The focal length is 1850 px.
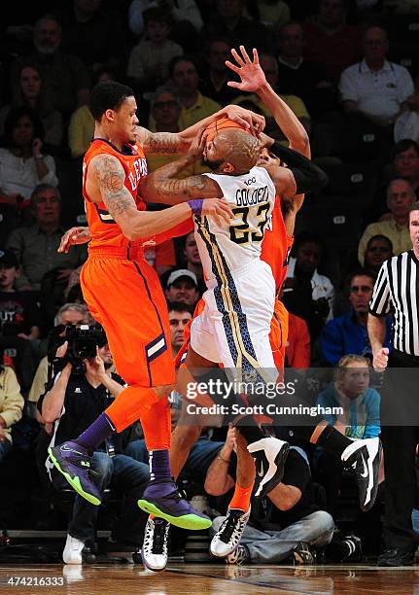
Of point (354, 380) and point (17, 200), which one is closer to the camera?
point (354, 380)

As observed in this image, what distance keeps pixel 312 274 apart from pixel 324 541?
12.7ft

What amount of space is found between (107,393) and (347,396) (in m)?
1.73

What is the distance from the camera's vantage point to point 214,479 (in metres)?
12.0

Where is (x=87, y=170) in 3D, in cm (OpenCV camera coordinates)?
(-61, -63, 921)

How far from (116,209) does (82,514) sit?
3.37 metres

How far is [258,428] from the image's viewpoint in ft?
30.1

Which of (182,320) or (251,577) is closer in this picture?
(251,577)

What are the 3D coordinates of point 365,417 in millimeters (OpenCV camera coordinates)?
(1073, 828, 12740)

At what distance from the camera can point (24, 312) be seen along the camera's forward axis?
1448 cm

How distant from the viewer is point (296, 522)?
39.5 ft

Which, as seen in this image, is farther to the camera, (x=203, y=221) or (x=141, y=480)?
(x=141, y=480)

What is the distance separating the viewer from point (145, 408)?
909cm

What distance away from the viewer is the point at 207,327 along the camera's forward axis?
9497 mm

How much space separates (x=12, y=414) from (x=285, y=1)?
343 inches

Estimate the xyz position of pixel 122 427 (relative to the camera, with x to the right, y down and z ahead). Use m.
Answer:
(-0.43, 0.64, 9.10)

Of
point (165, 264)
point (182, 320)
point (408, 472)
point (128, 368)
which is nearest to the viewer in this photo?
point (128, 368)

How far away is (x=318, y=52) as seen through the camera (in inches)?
761

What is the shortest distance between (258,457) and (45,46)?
34.2 ft

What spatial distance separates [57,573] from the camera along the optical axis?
10.2 meters

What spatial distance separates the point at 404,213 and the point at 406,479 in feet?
17.4

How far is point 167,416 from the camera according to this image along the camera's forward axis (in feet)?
30.8

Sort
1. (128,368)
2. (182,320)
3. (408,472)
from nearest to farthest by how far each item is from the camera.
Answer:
(128,368), (408,472), (182,320)
